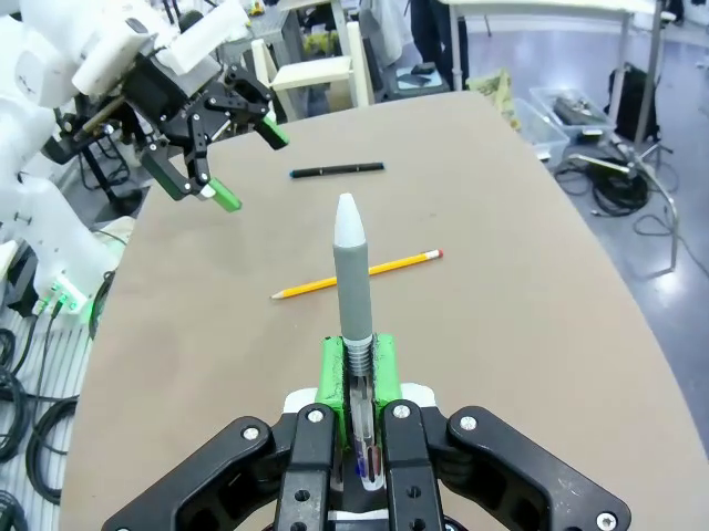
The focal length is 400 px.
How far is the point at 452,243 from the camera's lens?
41.8 cm

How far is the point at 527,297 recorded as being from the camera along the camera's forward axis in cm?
35.8

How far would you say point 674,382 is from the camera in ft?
0.871

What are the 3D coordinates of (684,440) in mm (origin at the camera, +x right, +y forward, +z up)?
(272, 229, -139)

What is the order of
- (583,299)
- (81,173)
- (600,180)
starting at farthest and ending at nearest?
(81,173)
(600,180)
(583,299)

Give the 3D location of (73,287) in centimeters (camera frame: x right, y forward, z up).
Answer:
(-51.8, 61.2, -2.6)

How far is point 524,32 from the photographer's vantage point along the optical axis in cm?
355.6

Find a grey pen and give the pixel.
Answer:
(355,277)

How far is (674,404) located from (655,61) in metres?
1.979

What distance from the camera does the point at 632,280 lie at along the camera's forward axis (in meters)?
1.338

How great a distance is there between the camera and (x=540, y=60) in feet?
9.750

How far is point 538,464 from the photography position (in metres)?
0.074

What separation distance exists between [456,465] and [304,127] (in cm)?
63.8

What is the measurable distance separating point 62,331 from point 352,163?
24.26 inches

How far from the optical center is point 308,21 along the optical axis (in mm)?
3616

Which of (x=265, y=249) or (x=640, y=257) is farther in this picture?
(x=640, y=257)

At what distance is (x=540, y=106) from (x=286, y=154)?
2156 millimetres

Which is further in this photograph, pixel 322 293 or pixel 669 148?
pixel 669 148
